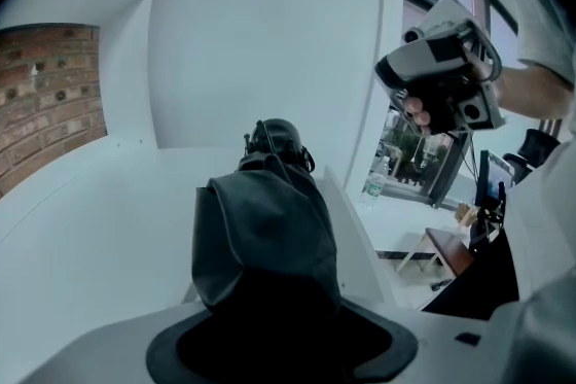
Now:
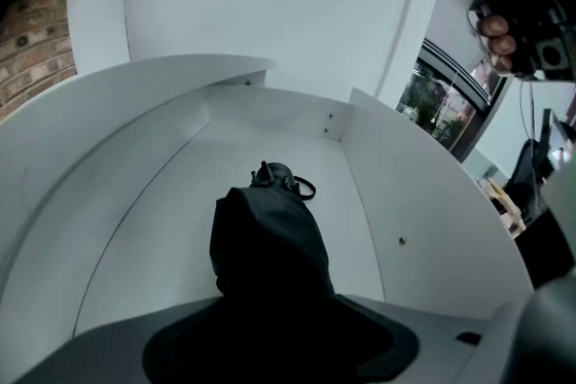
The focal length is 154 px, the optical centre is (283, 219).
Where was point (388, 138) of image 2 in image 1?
[339, 216]
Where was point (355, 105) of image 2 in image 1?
[326, 181]
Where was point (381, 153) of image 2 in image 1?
[336, 226]
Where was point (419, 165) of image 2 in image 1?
[350, 239]
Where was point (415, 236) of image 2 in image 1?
[348, 283]
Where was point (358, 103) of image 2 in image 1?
[328, 180]
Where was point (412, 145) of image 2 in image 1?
[348, 226]
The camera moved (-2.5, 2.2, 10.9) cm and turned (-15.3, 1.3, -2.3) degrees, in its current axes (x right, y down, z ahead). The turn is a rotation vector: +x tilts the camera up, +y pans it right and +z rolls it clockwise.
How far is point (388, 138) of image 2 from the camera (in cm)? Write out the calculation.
Match in image 1: (339, 216)
Lens distortion: too large to triangulate
Depth ≈ 14.6 cm
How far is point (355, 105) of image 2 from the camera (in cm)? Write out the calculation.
Match in image 1: (326, 181)
Lens distortion: too large to triangulate
Depth ≈ 23.4 cm
